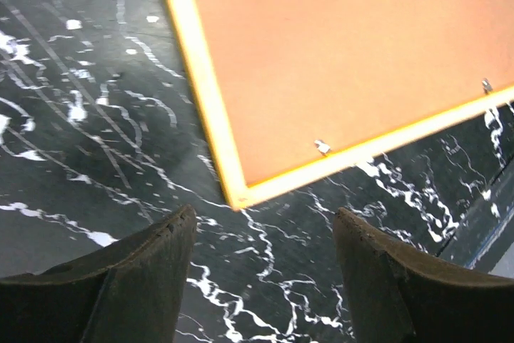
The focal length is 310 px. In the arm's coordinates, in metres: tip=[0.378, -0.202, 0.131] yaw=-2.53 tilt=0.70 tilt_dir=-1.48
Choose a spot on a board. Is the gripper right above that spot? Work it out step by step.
Board: at (330, 78)
Spot straight below the gripper: (209, 159)
Offset right in the picture ≈ 0.104 m
Offset up in the picture ≈ 0.064 m
Picture right, in the arm's axes = (cos(yaw), sin(yaw)) = (cos(-2.53), sin(-2.53)) = (-0.819, -0.574)
Picture up, in the arm's axes = (-sin(yaw), cos(yaw)) = (0.574, -0.819)
Move = offset right × picture right + offset up × picture up = 0.104 × (-0.819, -0.574) + 0.064 × (0.574, -0.819) = (-0.048, -0.112) m
Target = tip + move = (0.378, -0.202) + (-0.048, -0.112) = (0.330, -0.314) m
Length of the move = √((-0.048)² + (-0.112)²) = 0.122 m
Lined up (within 0.02 m)? 0.122 ≥ 0.02, so no
